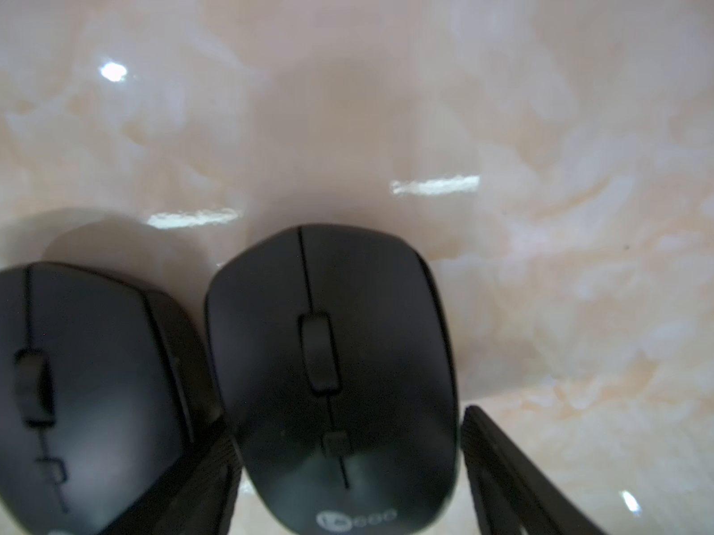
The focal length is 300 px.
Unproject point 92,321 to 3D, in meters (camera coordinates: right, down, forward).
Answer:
(-0.058, 0.011, 0.066)

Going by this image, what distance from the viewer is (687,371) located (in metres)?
0.10

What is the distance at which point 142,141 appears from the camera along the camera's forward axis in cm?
6.5

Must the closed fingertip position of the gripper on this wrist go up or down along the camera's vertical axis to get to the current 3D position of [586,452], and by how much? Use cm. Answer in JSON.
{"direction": "down", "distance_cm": 2.0}

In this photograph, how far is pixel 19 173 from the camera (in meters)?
0.07

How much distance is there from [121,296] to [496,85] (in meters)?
0.09

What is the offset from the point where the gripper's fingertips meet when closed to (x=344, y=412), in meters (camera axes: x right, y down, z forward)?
(-0.003, -0.018, -0.030)

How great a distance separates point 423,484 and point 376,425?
0.02 m

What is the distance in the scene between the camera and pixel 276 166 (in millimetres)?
68

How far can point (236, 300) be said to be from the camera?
6.3 centimetres

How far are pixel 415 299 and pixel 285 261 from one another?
28 mm

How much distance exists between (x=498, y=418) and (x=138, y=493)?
11.0 cm

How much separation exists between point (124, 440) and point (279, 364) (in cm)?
4.3

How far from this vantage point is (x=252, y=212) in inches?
2.87

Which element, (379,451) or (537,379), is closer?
(379,451)

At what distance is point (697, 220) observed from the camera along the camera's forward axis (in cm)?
7.6

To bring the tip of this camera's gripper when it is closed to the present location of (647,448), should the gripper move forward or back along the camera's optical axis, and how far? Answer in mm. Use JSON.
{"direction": "forward", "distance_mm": 23}

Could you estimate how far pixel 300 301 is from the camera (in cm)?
6.2

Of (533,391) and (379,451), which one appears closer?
(379,451)

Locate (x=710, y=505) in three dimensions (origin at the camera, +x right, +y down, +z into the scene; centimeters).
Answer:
(15.8, 9.9, 13.9)

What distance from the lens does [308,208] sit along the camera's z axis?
0.07 metres

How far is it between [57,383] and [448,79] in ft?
0.34

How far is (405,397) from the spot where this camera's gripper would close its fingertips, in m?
0.04

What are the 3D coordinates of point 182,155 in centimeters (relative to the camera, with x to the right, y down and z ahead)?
(-3.9, -2.4, 6.6)
